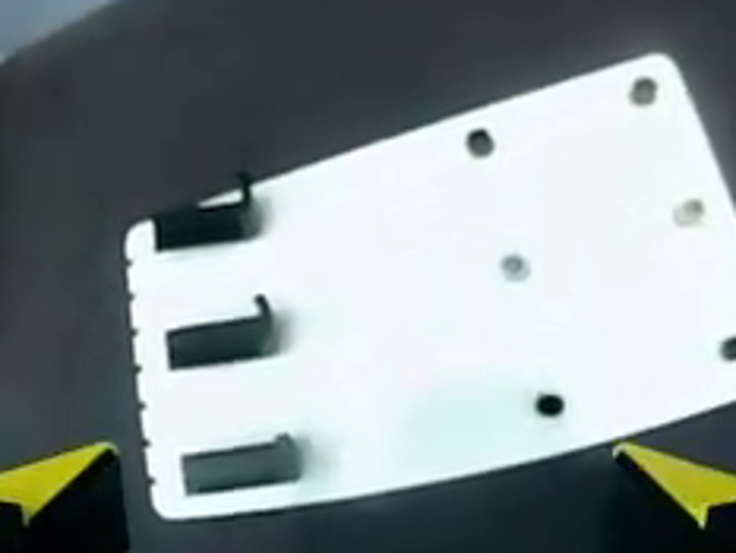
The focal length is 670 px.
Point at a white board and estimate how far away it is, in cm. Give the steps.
Location: (469, 279)
Edge pixels: (378, 142), (483, 473)
Apparent size = sqrt((483 - 378)**2 + (473 - 142)**2) = 347 px
True size ~ 15.9 cm
Depth = focal length * true size / apparent size = 670 * 15.9 / 347 = 30.7 cm
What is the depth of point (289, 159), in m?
0.34
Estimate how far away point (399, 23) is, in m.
0.35
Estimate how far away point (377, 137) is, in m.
0.33
